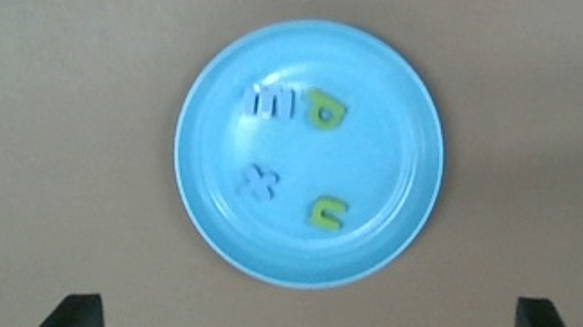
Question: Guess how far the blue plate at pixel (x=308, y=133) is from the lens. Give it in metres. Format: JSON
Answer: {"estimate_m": 0.537}

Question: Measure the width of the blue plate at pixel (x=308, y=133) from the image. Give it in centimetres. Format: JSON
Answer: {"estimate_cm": 20.0}

